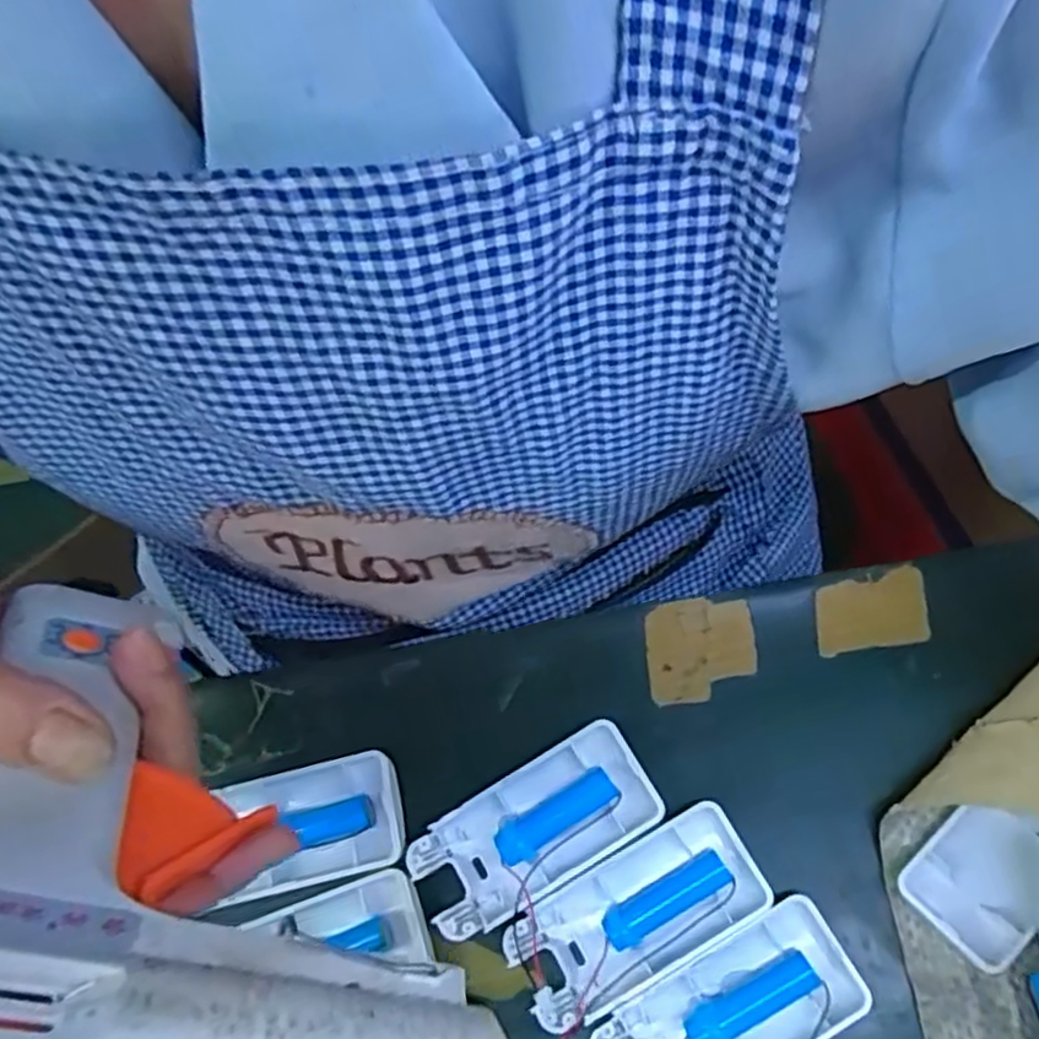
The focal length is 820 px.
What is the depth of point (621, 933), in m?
0.296
